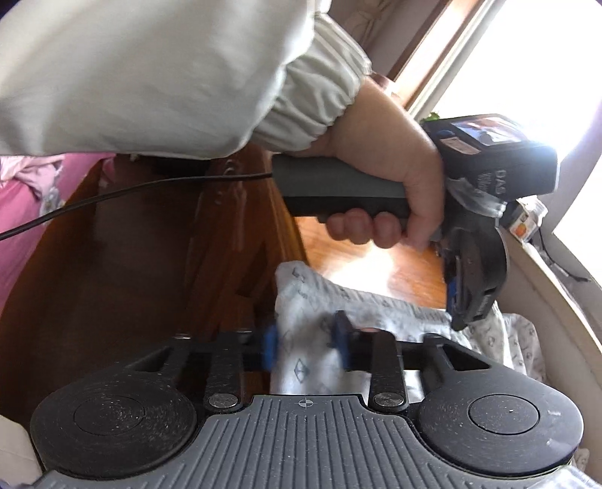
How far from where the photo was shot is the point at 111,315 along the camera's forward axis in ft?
2.518

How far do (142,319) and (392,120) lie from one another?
95.3 centimetres

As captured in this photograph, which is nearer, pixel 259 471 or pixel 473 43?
pixel 259 471

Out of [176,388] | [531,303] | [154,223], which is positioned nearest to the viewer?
[176,388]

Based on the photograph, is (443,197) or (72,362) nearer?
(443,197)

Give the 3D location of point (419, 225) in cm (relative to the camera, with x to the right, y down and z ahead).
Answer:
(6.7, -1.6, 15.7)

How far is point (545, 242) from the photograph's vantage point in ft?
1.410

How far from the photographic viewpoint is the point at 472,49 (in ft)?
2.425

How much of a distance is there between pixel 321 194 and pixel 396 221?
4.8 cm

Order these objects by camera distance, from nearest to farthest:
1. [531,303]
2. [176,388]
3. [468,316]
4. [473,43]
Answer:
[176,388] → [468,316] → [531,303] → [473,43]

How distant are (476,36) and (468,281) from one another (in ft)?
3.881

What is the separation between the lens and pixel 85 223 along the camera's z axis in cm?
90.5

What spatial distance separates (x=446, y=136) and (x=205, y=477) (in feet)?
0.613

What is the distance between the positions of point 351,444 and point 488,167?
0.455ft

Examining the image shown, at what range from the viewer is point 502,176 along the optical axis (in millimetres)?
120

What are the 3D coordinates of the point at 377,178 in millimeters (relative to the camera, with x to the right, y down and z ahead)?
(41, -41, 151)

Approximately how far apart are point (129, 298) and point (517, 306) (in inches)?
42.78

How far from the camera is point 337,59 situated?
4.38 inches

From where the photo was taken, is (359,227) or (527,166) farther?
(359,227)

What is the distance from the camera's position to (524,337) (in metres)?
0.289

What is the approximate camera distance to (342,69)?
0.114 m

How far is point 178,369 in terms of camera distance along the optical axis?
0.221 feet

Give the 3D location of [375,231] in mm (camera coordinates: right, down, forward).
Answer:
(44, -13, 172)
